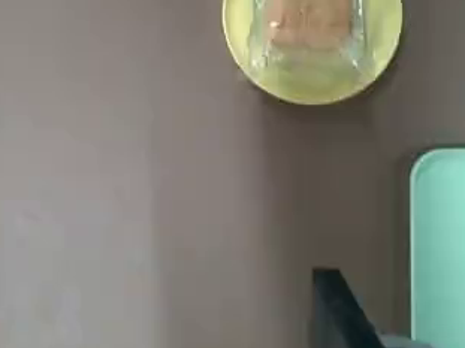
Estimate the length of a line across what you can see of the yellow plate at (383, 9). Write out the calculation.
Physical span ~ 18.5 cm
Edge pixels: (223, 14), (401, 14)
Span in pixels = 401 - 223 = 178 px
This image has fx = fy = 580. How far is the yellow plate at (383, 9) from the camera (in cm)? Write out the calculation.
Depth = focal length * physical span / span in pixels = 580 * 18.5 / 178 = 60.3 cm
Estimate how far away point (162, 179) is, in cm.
61.4
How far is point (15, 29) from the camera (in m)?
0.616
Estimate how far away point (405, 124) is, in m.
0.613
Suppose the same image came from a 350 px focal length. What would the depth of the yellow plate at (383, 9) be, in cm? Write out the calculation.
Depth = focal length * physical span / span in pixels = 350 * 18.5 / 178 = 36.4 cm
